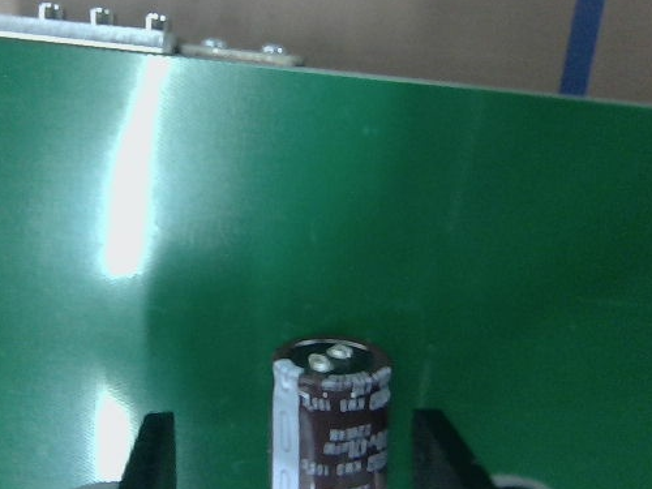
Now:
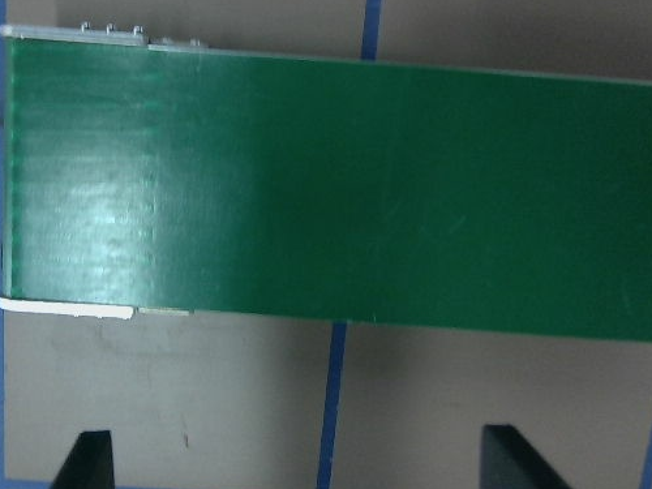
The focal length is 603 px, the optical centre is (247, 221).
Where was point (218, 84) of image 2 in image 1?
[324, 125]
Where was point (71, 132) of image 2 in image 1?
[16, 217]
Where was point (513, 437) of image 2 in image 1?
on the gripper
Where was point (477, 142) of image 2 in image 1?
out of view
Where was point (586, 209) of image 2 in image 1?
out of view
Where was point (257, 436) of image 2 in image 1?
out of view
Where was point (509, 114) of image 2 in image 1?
out of view
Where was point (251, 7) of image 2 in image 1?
out of view
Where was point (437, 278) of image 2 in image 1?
out of view
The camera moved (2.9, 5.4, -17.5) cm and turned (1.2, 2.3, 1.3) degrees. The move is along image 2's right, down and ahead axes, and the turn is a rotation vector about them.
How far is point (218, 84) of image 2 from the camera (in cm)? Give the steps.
Match in image 1: (324, 125)
Lens distortion: small
Without the rotation = (324, 125) rotated by (-1.2, -2.3, -1.3) degrees = (297, 137)
Disparity in x = 297 - 218 = 79 px
Pixels from centre = 297 - 247 = 50 px
Depth = (focal length * move right - pixels from centre * move ahead) / disparity = (603 * 2.9 - 50 * (-17.5)) / 79 = (1748.7 - (-875)) / 79 = 2623.7 / 79 = 33.2 cm
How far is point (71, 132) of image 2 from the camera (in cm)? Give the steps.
Match in image 1: (16, 217)
Lens distortion: small
Without the rotation = (16, 217) rotated by (-1.2, -2.3, -1.3) degrees = (-12, 235)
Disparity in y = 235 - 132 = 103 px
Pixels from centre = 235 - 221 = 14 px
Depth = (focal length * move down - pixels from centre * move ahead) / disparity = (603 * 5.4 - 14 * (-17.5)) / 103 = (3256.2 - (-245)) / 103 = 3501.2 / 103 = 34.0 cm
